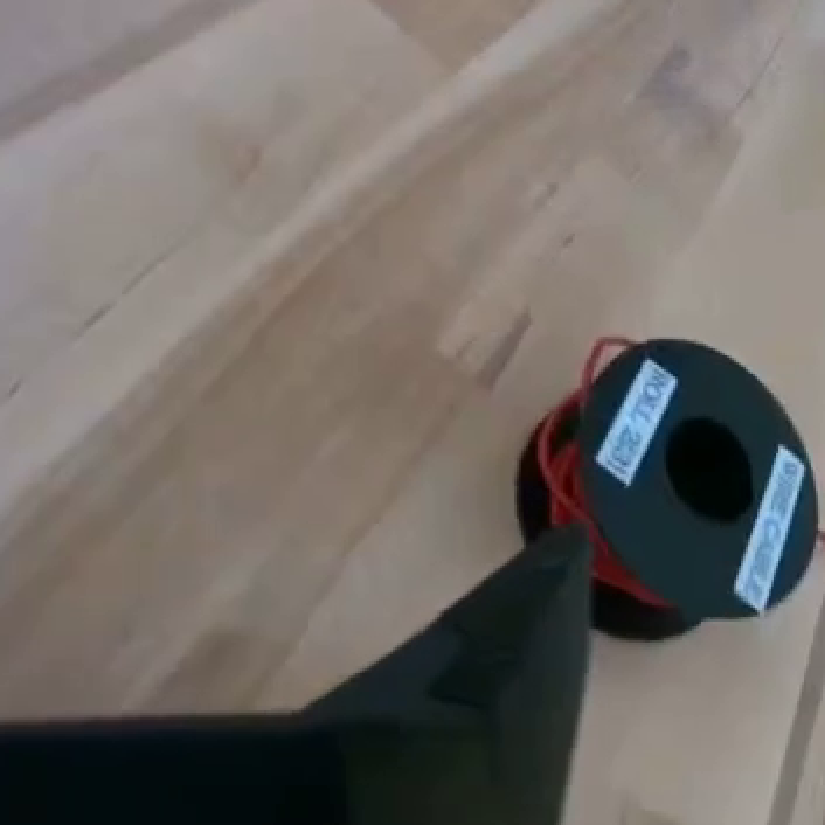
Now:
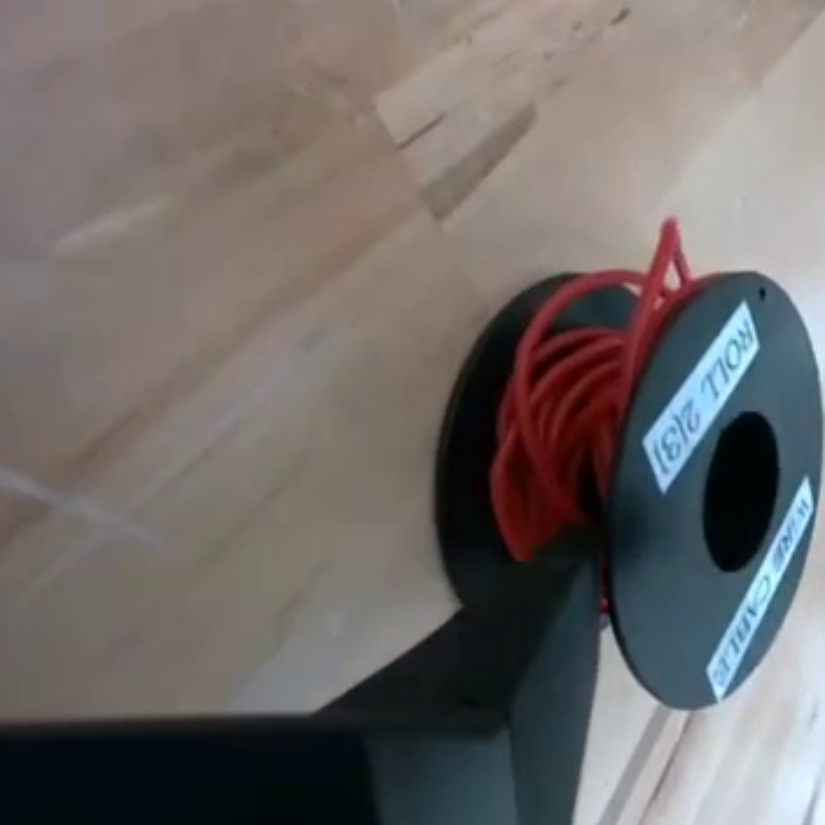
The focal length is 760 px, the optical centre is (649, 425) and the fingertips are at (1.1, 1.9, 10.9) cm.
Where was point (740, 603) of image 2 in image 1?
[748, 542]
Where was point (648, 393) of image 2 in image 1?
[590, 433]
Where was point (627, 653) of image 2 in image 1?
[642, 584]
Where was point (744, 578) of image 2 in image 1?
[744, 524]
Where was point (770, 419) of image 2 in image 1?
[715, 418]
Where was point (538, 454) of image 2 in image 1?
[555, 486]
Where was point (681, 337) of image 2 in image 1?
[604, 396]
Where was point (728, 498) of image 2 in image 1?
[699, 476]
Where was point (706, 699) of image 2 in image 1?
[745, 610]
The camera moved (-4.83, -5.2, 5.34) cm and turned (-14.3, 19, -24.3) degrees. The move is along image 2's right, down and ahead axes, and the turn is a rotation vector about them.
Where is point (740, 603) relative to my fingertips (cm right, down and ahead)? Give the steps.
In image 1: (748, 542)
Lens distortion: small
Corrected for the turn = (748, 542) rotated by (14.3, -19, 24.3) degrees = (482, 332)
Parallax in y = 332 - 603 = -271 px
Pixels from centre = 332 - 425 = -93 px
Depth = (focal length * move down - pixels from centre * move ahead) / parallax = (760 * (-5.2) - (-93) * 5.34) / (-271) = (-3952 - (-496.62)) / (-271) = -3455.38 / (-271) = 12.8 cm
Right of the camera = (x - centre x) * depth / focal length = (740 - 649) * 12.8 / 760 = 1.5 cm
Down from the camera = (y - centre y) * depth / focal length = (603 - 425) * 12.8 / 760 = 3.0 cm
From the fingertips = (right, down, depth) - fingertips = (1.5, 3.0, 12.8) - (1.1, 1.9, 10.9) = (0.4, 1.1, 1.9) cm
Would closing now pinch that exact spot? maybe
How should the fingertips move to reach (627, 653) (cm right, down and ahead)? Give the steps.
In image 1: (642, 584)
Lens distortion: small
Corrected for the turn = (642, 584) rotated by (14.3, -19, 24.3) degrees = (360, 327)
Parallax in y = 327 - 653 = -326 px
Pixels from centre = 327 - 425 = -98 px
Depth = (focal length * move down - pixels from centre * move ahead) / parallax = (760 * (-5.2) - (-98) * 5.34) / (-326) = (-3952 - (-523.32)) / (-326) = -3428.68 / (-326) = 10.5 cm
Right of the camera = (x - centre x) * depth / focal length = (627 - 649) * 10.5 / 760 = -0.3 cm
Down from the camera = (y - centre y) * depth / focal length = (653 - 425) * 10.5 / 760 = 3.1 cm
From the fingertips = (right, down, depth) - fingertips = (-0.3, 3.1, 10.5) - (1.1, 1.9, 10.9) = (-1.4, 1.2, -0.4) cm
Would closing now pinch that exact spot? maybe
